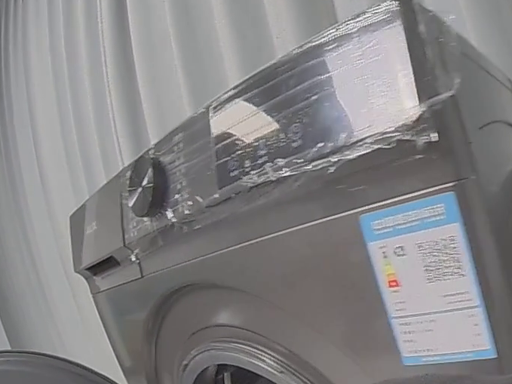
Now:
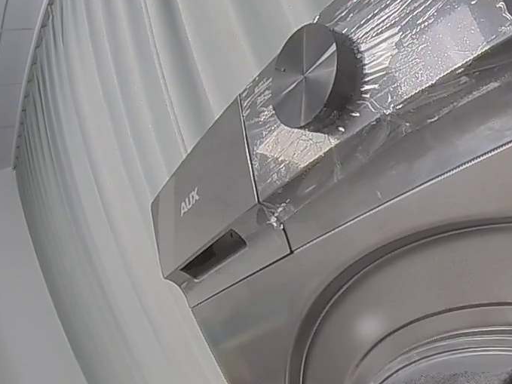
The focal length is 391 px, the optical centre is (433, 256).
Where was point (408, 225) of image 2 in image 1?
[190, 278]
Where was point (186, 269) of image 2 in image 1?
[88, 269]
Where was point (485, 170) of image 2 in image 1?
[217, 260]
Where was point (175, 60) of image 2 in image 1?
[117, 50]
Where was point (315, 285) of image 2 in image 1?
[154, 298]
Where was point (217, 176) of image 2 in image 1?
[106, 219]
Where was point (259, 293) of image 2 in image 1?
[128, 295]
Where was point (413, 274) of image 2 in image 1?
[199, 303]
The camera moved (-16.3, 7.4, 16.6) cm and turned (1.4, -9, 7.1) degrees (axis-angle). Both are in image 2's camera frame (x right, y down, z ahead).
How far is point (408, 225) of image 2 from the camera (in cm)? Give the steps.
Same point in image 1: (190, 278)
Lens distortion: too large to triangulate
Depth ≈ 21.4 cm
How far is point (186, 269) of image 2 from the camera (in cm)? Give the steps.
Same point in image 1: (88, 269)
Lens distortion: too large to triangulate
Depth ≈ 35.0 cm
